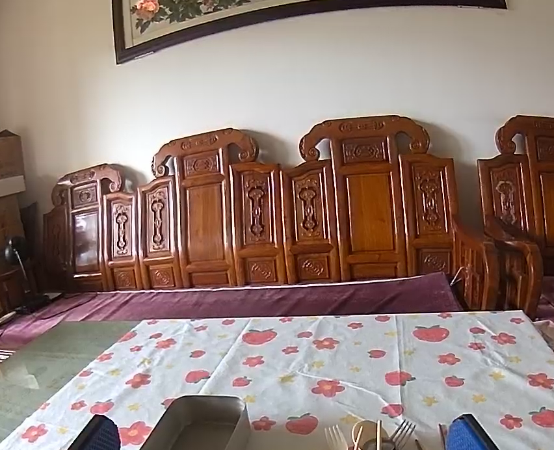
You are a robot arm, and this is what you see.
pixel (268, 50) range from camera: 1.6m
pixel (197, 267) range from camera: 1.7m
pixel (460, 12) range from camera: 1.4m
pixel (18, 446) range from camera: 0.5m
